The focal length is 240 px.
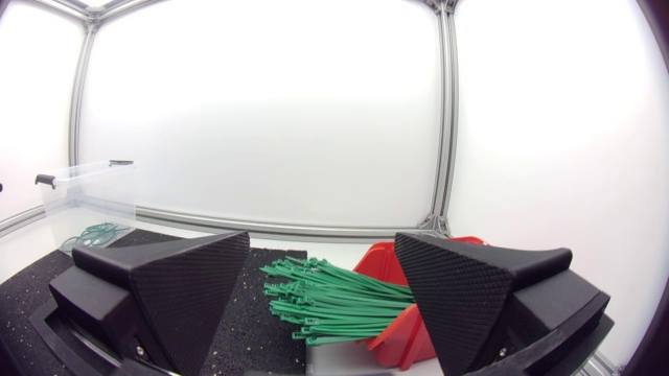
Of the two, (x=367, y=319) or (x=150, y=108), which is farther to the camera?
(x=150, y=108)

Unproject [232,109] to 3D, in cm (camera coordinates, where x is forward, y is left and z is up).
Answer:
(58.9, 24.8, 18.1)

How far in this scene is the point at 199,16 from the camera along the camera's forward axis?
53.4 cm

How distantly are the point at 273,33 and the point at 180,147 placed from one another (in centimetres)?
41.7

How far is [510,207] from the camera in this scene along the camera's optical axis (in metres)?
0.370

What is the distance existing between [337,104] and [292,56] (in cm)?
18.0

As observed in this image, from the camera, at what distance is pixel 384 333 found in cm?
18.9

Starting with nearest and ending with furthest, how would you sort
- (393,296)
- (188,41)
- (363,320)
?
(363,320), (393,296), (188,41)

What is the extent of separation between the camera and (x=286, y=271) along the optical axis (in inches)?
10.81

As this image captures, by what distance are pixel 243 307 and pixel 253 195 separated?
1.185 feet

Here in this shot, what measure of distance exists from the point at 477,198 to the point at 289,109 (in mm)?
525

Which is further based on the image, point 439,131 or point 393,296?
point 439,131

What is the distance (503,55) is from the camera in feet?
1.176

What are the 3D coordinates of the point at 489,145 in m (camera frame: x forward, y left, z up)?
(0.443, -0.374, 0.069)

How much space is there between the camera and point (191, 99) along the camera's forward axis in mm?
577

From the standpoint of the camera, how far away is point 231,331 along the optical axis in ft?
0.814

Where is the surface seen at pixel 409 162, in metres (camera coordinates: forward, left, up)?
(0.633, -0.235, 0.039)

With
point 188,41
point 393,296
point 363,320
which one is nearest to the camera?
point 363,320

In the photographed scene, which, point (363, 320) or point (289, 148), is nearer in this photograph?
point (363, 320)

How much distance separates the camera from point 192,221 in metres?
0.586

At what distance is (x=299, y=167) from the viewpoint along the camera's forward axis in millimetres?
621

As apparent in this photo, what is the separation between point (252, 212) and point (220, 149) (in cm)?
19.5

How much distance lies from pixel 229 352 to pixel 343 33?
72.2cm
